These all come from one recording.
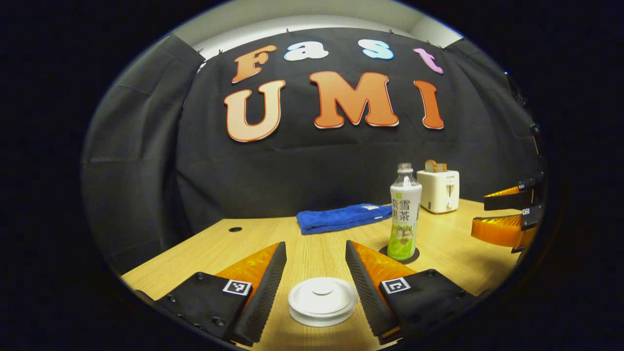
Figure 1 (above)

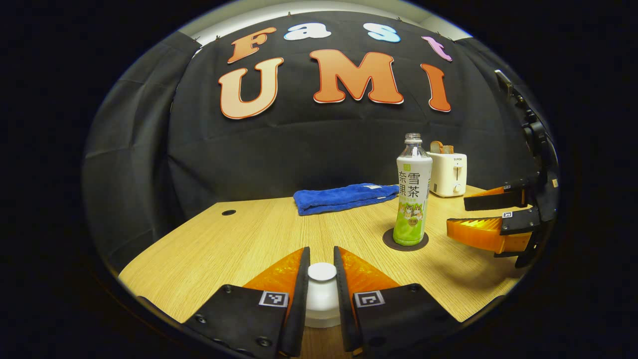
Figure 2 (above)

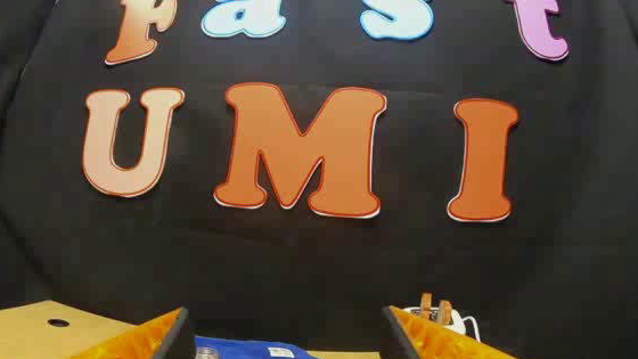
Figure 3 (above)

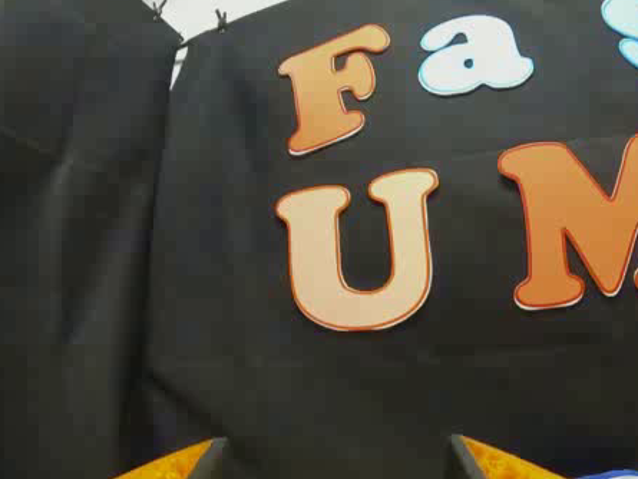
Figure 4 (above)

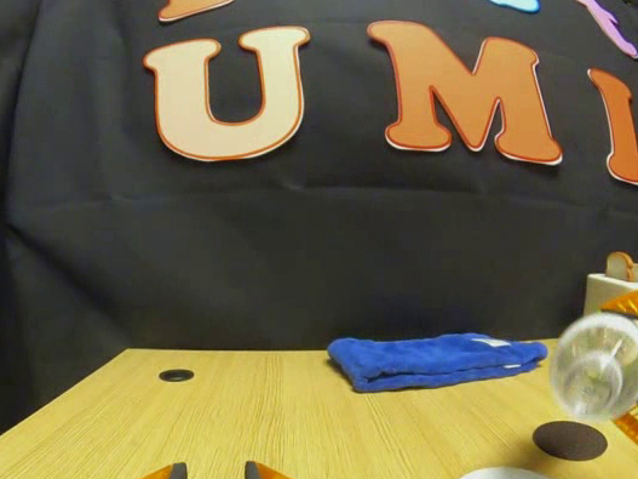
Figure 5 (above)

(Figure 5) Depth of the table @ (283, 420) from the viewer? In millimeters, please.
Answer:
Somewhere near 425 millimetres.
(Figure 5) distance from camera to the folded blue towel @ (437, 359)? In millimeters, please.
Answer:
Depth: 587 millimetres.
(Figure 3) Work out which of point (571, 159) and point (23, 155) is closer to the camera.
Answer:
The closer one is point (571, 159).
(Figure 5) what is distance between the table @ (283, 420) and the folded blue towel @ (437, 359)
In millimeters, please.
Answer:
The distance is about 290 millimetres.
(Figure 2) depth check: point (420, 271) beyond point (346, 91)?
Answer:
no
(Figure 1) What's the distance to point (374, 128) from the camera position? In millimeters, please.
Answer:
The camera is 609 millimetres from point (374, 128).
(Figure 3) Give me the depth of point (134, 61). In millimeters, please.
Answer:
Around 729 millimetres.
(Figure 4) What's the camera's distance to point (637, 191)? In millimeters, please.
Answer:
666 millimetres.
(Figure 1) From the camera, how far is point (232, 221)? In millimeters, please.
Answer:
668 millimetres.
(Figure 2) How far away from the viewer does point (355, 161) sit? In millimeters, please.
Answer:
Somewhere near 637 millimetres.
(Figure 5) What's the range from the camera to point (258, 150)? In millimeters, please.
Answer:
Point (258, 150) sits about 710 millimetres away.
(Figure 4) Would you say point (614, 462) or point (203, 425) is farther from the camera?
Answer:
That would be point (203, 425).
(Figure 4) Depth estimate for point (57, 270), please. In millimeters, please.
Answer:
The camera is 717 millimetres from point (57, 270).
